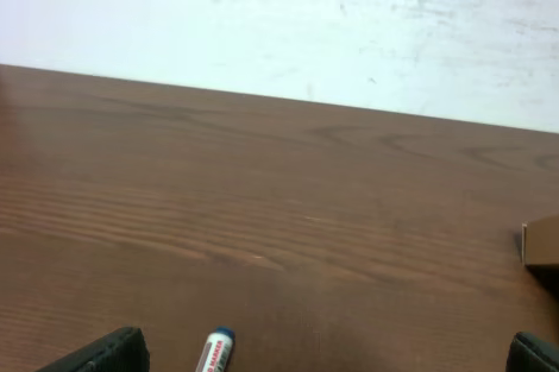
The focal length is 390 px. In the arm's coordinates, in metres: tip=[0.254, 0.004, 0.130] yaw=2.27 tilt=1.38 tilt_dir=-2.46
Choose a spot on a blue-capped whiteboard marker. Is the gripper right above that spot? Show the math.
Blue-capped whiteboard marker: at (214, 360)
Where the gripper would land: below the picture
Gap right in the picture ≈ -0.053 m
Gap up in the picture ≈ 0.074 m
Picture right, in the arm's axes = (cos(yaw), sin(yaw)) = (cos(2.27), sin(2.27)) = (-0.644, 0.765)
Picture up, in the arm's axes = (-sin(yaw), cos(yaw)) = (-0.765, -0.644)
Move = gap right * picture right + gap up * picture up = -0.053 * (-0.644, 0.765) + 0.074 * (-0.765, -0.644) = (-0.022, -0.088) m
New position = tip + move = (0.254, 0.004) + (-0.022, -0.088) = (0.232, -0.084) m
Length of the move = sqrt((-0.022)^2 + (-0.088)^2) = 0.091 m
Lined up (within 0.02 m)? 0.091 >= 0.02, so no
